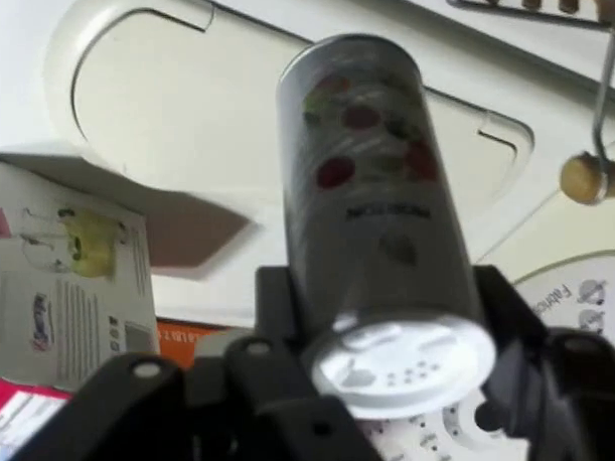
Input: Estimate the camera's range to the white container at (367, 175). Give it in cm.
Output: 16.3 cm
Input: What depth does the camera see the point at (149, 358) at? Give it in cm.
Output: 11.8 cm
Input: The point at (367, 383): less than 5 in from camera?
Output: No
